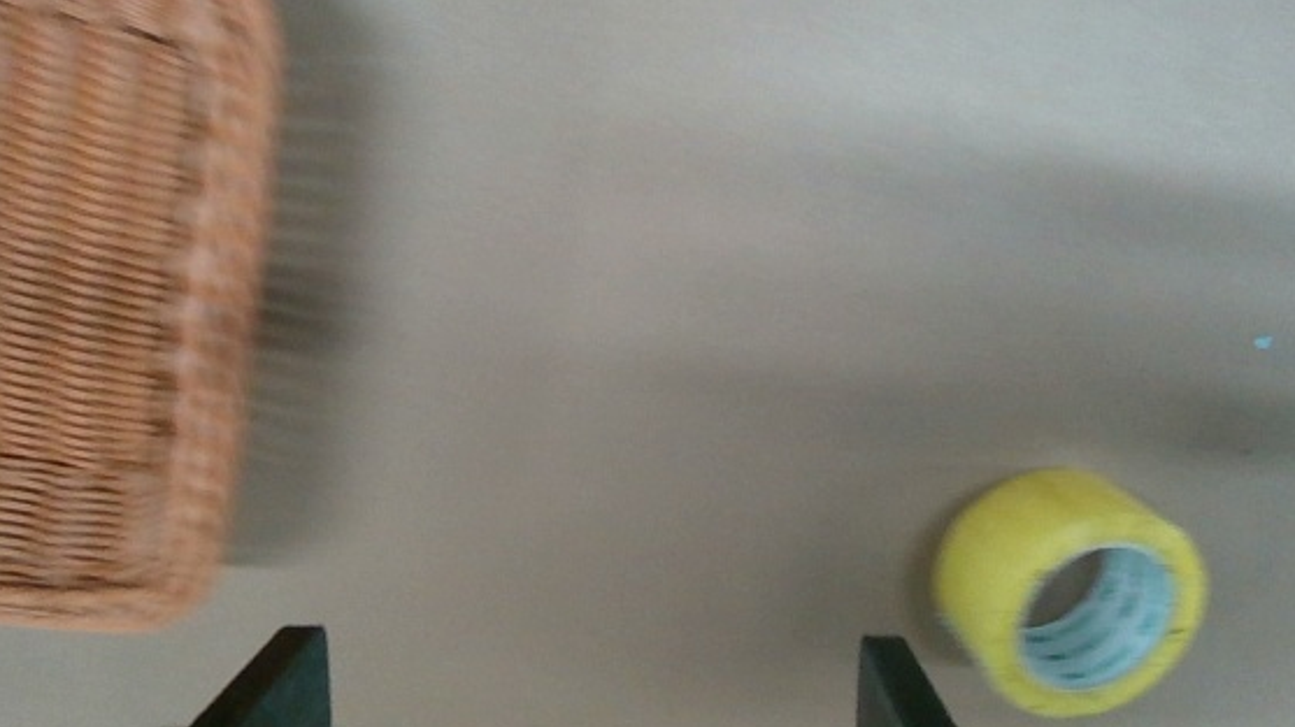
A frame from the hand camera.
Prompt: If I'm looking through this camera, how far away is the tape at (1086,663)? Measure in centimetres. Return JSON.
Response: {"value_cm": 43.7}

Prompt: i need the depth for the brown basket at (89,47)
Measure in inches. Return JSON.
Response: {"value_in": 12.5}

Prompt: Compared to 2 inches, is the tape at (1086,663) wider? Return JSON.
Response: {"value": true}

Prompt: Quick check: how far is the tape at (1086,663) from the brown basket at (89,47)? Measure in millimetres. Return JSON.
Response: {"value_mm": 503}

